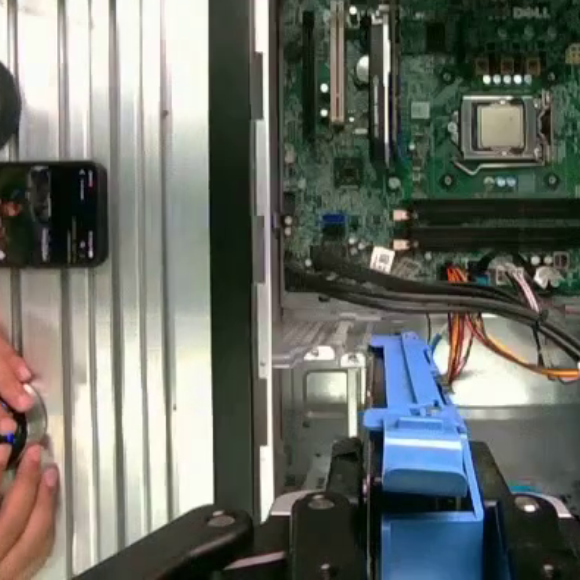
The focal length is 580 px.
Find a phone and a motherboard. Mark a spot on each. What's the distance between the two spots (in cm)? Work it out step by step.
Phone: pixel (16, 213), depth ≈ 43.0 cm
Motherboard: pixel (451, 106), depth ≈ 41.7 cm
Difference in the image plane ≈ 33.1 cm
Depth difference = 43.0 - 41.7 = 1.3 cm
Distance = √(difference in the image plane² + depth difference²) = √(33.1² + 1.3²) = 33.1 cm
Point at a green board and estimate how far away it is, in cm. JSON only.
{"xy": [470, 43], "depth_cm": 41.8}
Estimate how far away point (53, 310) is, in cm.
44.4
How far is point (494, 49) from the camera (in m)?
0.42
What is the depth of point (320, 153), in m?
0.42
